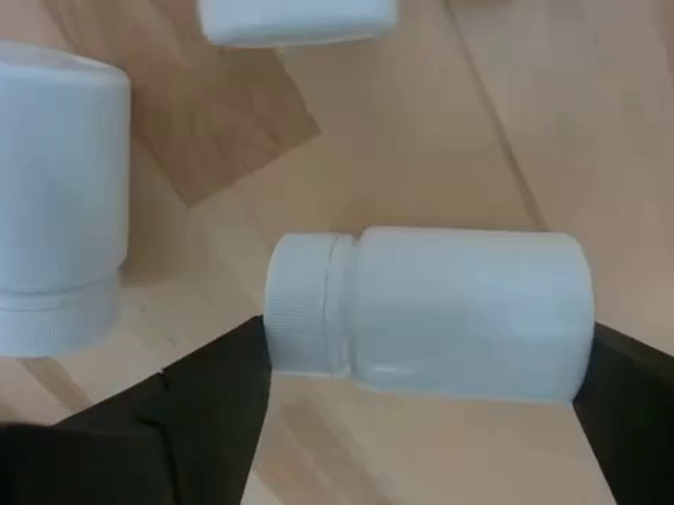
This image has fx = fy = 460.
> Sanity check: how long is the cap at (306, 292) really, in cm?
~3.2 cm.
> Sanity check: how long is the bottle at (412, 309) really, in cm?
~6.7 cm.
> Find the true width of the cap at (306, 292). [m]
~0.018 m.
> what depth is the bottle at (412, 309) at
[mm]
~94 mm.
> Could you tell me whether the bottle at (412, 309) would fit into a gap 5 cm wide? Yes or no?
Yes.
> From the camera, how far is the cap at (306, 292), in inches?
~3.8 in.
